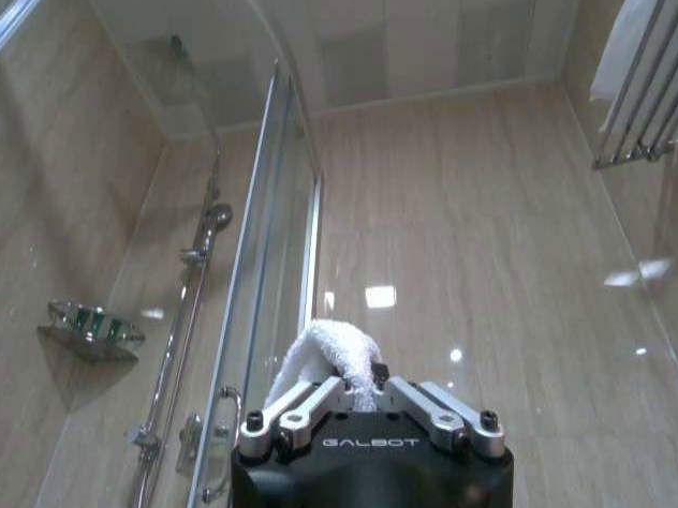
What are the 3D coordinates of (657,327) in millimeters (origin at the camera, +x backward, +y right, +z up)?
(-1038, 959, -167)

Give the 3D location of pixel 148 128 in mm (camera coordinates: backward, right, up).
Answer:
(-1725, -939, 466)

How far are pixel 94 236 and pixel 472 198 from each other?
59.09 inches

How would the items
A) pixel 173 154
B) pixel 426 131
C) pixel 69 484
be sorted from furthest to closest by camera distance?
pixel 173 154, pixel 426 131, pixel 69 484

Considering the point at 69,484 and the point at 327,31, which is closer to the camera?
the point at 69,484

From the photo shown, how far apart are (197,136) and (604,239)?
181.6cm

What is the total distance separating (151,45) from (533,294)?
1.499 metres

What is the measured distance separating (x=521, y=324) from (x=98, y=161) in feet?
5.475

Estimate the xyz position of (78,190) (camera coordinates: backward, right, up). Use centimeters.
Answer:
(-133.4, -99.4, 18.2)

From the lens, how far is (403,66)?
158.7 cm

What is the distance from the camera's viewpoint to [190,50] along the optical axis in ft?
5.070

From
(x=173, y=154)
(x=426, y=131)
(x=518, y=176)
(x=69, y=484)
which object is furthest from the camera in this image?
(x=173, y=154)

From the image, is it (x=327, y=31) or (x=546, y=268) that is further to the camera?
(x=327, y=31)

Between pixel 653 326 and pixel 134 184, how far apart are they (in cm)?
201.8

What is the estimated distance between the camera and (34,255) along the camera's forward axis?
116.6 cm

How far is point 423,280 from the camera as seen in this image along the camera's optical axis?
4.113ft

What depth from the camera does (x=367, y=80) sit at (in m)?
1.635

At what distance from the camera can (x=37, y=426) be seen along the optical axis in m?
1.144

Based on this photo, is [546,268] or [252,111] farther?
[252,111]

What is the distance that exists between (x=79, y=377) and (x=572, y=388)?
1.672 m

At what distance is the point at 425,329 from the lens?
1.175 metres

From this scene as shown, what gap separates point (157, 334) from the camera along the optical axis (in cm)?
134.0

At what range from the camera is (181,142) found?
71.80 inches
